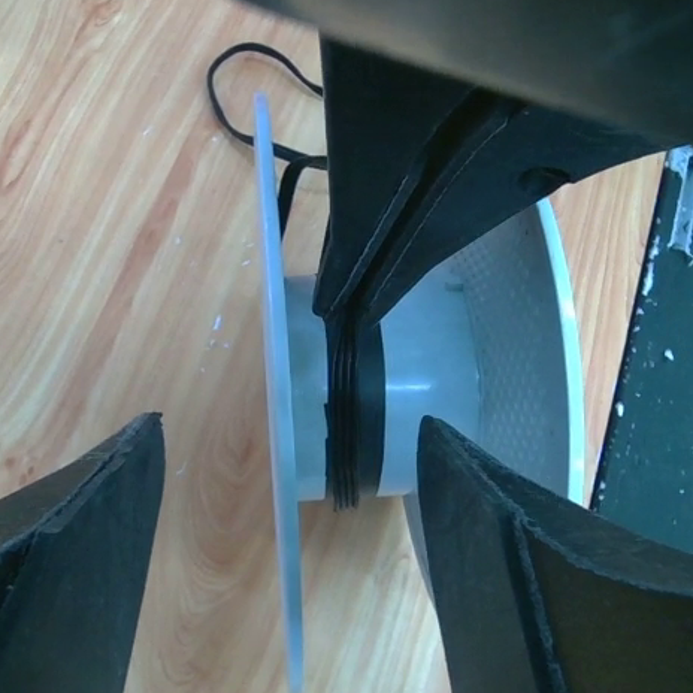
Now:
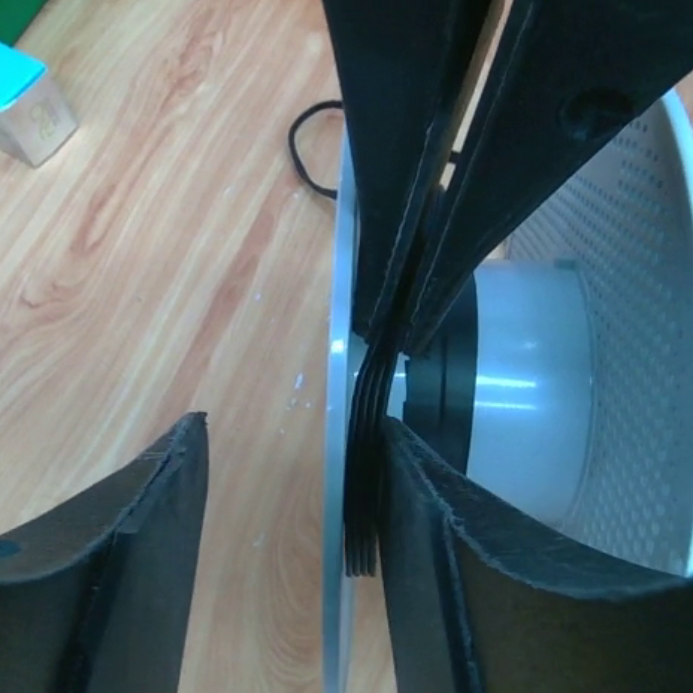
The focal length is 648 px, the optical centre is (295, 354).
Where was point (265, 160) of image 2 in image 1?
[183, 101]
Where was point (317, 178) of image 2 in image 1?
[235, 122]
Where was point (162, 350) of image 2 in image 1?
[85, 291]
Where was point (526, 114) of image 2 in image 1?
moved
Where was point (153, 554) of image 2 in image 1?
on the gripper
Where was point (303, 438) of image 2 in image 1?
[222, 376]
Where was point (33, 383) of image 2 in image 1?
out of view
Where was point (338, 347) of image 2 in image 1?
moved
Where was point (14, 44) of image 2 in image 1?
out of view
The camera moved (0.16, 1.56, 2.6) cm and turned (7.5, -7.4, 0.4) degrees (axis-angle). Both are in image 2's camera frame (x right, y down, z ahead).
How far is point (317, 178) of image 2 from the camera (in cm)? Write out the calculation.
Same point in image 1: (235, 122)
Lens distortion: small
Without the rotation = (235, 122) rotated by (-7.5, 7.4, -0.4) degrees = (318, 215)
Disparity in y = 215 − 178 = 37 px
Pixels from centre = 215 − 354 = -139 px
Depth = (focal length × move down − pixels from centre × move ahead) / disparity = (648 × 1.56 − (-139) × 2.6) / 37 = (1010.88 − (-361.4)) / 37 = 1372.28 / 37 = 37.1 cm
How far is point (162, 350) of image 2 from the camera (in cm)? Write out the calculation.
Same point in image 1: (85, 291)
Lens distortion: small
Without the rotation = (85, 291) rotated by (-7.5, 7.4, -0.4) degrees = (175, 378)
Disparity in y = 378 − 350 = 28 px
Pixels from centre = 378 − 354 = 24 px
Depth = (focal length × move down − pixels from centre × move ahead) / disparity = (648 × 1.56 − 24 × 2.6) / 28 = (1010.88 − 62.4) / 28 = 948.48 / 28 = 33.9 cm
